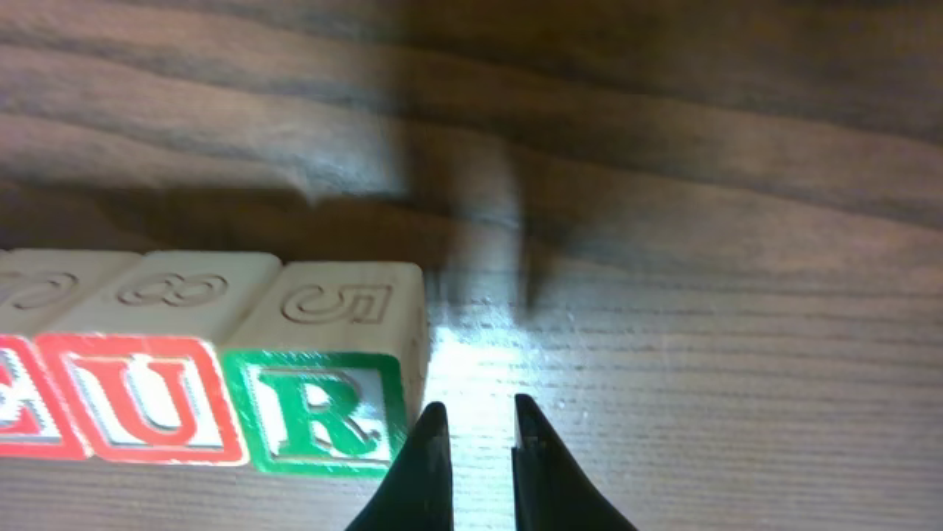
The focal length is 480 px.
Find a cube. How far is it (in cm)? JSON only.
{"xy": [326, 354], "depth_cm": 7.6}
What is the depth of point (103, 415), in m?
0.084
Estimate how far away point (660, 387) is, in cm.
11.4
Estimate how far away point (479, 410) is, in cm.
12.0
